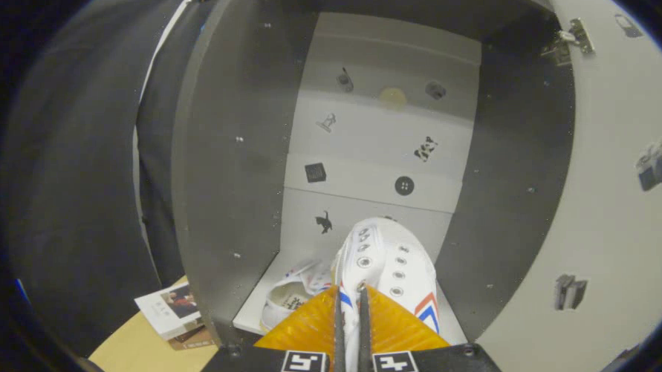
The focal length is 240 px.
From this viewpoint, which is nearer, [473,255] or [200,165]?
[200,165]

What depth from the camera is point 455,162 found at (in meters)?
0.434

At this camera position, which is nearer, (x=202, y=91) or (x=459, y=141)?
(x=202, y=91)

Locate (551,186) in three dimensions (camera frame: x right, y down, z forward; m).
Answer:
(0.241, -0.004, 0.186)

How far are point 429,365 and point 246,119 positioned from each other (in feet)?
0.991

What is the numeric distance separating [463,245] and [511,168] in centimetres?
18.2

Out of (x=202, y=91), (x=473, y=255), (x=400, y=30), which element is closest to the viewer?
(x=202, y=91)

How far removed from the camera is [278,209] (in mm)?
464

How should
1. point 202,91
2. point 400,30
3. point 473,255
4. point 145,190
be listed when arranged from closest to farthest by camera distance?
1. point 202,91
2. point 473,255
3. point 400,30
4. point 145,190

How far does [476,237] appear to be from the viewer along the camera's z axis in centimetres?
33.9

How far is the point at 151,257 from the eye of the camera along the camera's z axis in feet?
2.735

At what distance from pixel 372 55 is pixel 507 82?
26.4cm

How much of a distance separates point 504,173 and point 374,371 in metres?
0.352

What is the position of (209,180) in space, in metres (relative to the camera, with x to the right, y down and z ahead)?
(-0.122, -0.007, 0.223)

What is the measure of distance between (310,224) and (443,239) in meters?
0.280

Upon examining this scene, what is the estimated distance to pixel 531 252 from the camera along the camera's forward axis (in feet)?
0.650

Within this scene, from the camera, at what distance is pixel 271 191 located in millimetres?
412

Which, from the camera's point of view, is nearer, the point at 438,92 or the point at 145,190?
the point at 438,92

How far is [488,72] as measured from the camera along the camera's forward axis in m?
0.355

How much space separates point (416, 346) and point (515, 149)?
0.332 metres

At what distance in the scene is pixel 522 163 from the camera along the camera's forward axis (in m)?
0.250

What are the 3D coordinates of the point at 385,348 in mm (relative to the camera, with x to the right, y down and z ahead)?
(20, 74, 75)

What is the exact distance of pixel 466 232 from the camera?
0.377m
